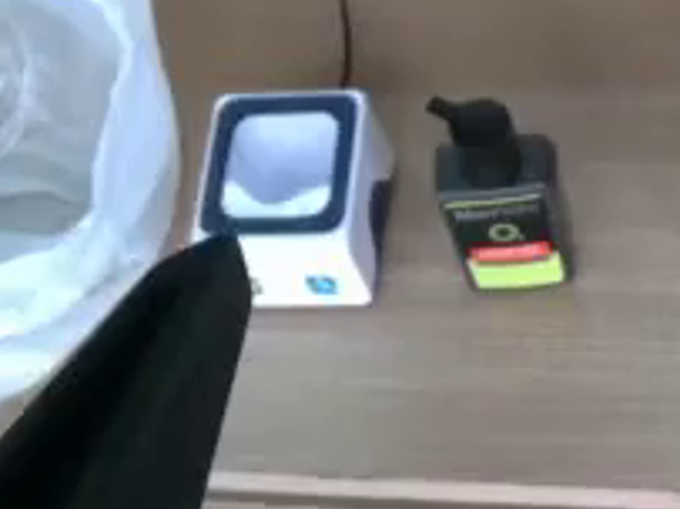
The spot at pixel (497,25) is at a depth of 73.3 cm.
Comparing how far the spot at pixel (319,262) and the spot at pixel (58,189) are from the camera, the farther is the spot at pixel (58,189).
The image puts the spot at pixel (145,155) at a depth of 67.6 cm.
